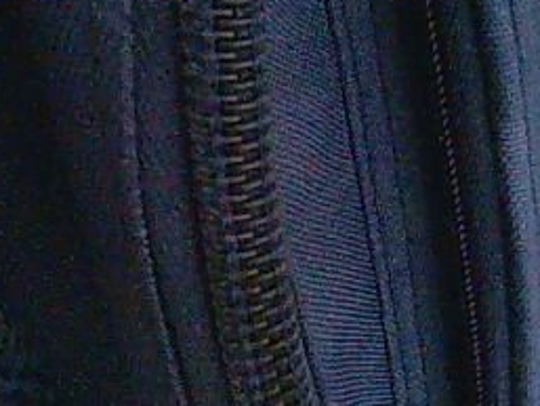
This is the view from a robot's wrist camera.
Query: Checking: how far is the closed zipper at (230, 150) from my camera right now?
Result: 85 millimeters.
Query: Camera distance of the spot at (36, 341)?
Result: 89 millimeters.
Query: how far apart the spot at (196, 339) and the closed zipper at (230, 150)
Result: 21 millimeters.
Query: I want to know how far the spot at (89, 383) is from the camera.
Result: 91 millimeters.
